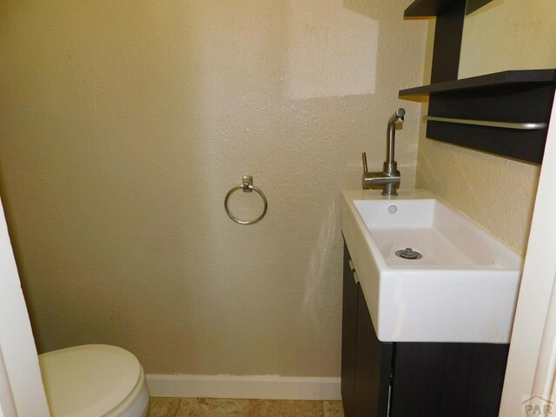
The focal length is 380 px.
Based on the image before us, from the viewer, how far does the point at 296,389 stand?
1778mm

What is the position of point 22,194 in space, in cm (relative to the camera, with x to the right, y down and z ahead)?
(-110, -6, 162)

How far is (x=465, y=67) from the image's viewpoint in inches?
43.8

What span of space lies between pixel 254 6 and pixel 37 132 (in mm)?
1005

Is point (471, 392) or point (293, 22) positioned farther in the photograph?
point (293, 22)

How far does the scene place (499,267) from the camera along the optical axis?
777 millimetres

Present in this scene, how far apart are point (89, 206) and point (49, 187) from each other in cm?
18

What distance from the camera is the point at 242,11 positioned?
140 centimetres

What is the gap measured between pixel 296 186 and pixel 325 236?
247 millimetres

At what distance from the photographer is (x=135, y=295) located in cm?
171

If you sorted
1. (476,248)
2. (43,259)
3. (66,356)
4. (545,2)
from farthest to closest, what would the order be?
(43,259) → (66,356) → (476,248) → (545,2)

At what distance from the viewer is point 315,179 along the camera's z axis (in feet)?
5.07

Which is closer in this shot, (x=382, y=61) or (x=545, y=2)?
(x=545, y=2)

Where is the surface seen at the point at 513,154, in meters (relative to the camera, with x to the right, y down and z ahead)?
(0.52, -0.12, 0.84)

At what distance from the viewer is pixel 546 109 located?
2.40 feet

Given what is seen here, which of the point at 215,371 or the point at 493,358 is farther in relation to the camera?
the point at 215,371

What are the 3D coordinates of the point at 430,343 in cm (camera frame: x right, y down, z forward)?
(32, 29, 80)

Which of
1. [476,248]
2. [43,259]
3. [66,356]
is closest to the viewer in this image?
[476,248]

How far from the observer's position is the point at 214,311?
5.62ft

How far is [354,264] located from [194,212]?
754 mm

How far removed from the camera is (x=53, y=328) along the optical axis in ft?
5.82

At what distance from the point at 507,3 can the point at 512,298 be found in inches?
27.7

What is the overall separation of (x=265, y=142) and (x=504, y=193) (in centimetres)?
88
